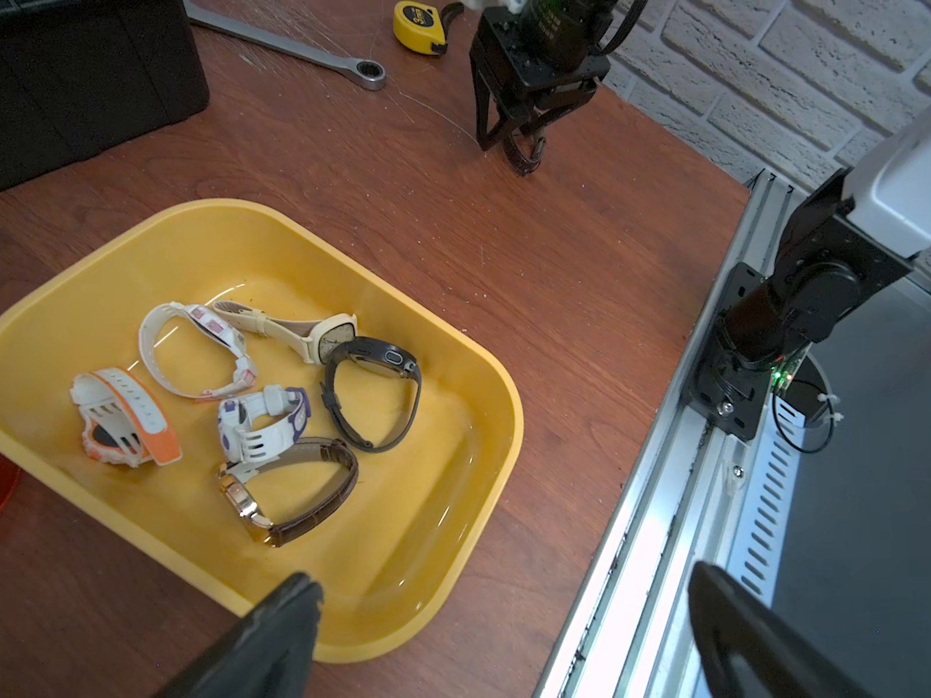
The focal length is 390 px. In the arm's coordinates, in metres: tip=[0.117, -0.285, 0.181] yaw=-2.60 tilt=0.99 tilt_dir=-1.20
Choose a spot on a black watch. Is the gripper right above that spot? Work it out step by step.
Black watch: pixel (375, 355)
Where the gripper would land: (454, 577)
Gap right in the image: about -0.057 m
Gap up in the image: about 0.117 m
Image right, in the arm's axes = (cos(yaw), sin(yaw)) = (cos(-2.60), sin(-2.60)) = (-0.857, -0.516)
Image up, in the arm's axes = (-sin(yaw), cos(yaw)) = (0.516, -0.857)
Move = gap right * image right + gap up * image up = -0.057 * (-0.857, -0.516) + 0.117 * (0.516, -0.857) = (0.109, -0.071) m
Target = tip + move = (0.117, -0.285) + (0.109, -0.071) = (0.226, -0.356) m
Distance to move = sqrt(0.109^2 + (-0.071)^2) = 0.130 m
Lined up (within 0.02 m)? 0.130 >= 0.02, so no
